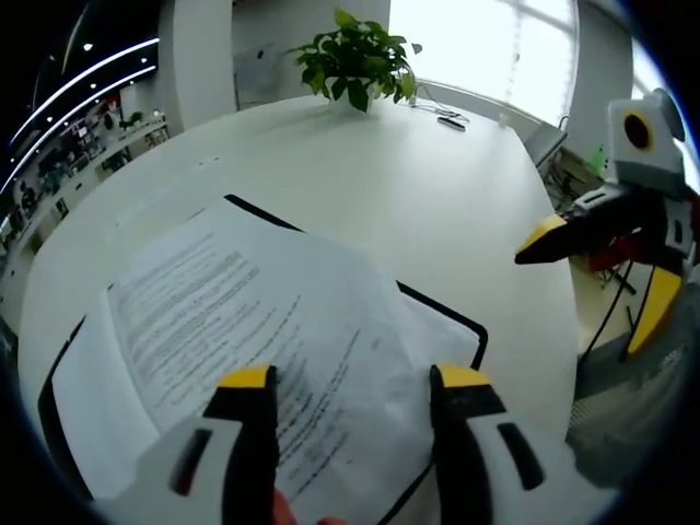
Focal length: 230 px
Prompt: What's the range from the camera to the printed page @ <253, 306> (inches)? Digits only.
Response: 5.8

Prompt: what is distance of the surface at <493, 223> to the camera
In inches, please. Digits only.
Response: 9.7

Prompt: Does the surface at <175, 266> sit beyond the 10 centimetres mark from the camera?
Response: yes

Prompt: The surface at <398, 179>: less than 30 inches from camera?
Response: yes

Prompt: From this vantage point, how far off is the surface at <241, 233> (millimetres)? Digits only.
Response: 199

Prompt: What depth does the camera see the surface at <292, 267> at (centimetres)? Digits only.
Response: 17.3

